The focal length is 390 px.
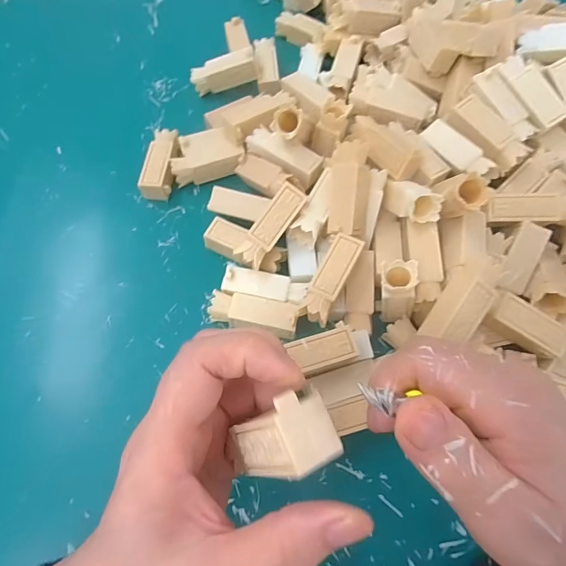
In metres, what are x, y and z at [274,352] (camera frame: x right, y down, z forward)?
(-0.003, 0.024, 0.133)

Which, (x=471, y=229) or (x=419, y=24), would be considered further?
(x=419, y=24)

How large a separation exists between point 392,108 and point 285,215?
5.34 inches

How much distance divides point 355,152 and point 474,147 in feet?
0.319

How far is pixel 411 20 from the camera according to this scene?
1.145ft

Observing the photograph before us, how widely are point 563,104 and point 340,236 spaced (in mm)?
194

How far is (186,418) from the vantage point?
0.412ft

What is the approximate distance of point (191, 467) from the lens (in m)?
0.127

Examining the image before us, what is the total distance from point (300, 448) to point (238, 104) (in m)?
0.303

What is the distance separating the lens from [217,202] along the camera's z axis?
300 millimetres

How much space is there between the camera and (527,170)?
30.1cm

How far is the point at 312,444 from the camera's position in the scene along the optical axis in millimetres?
121

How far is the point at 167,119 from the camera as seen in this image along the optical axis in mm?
366

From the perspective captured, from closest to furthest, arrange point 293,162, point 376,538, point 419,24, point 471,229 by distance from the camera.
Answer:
point 376,538 → point 471,229 → point 293,162 → point 419,24

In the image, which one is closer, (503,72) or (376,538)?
(376,538)

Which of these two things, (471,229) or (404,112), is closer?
(471,229)

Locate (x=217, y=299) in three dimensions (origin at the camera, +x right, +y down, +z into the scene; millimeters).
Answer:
(-46, 11, 268)

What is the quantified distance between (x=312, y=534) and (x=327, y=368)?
4.60 inches

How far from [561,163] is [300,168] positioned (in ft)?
0.640

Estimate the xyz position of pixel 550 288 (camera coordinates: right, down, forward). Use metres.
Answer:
(0.172, 0.004, 0.259)

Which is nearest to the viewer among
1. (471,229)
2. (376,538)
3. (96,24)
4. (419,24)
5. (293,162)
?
(376,538)

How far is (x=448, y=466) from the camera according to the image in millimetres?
123

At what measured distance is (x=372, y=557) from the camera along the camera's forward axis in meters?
0.225
